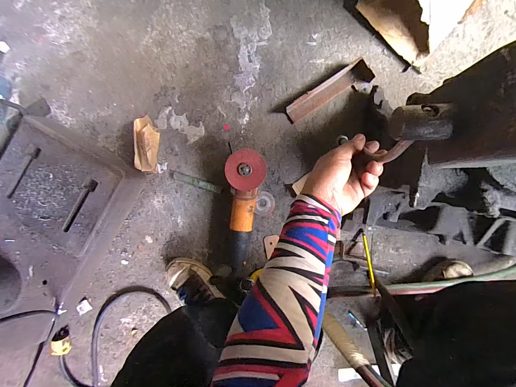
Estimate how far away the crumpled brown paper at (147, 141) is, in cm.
65.8
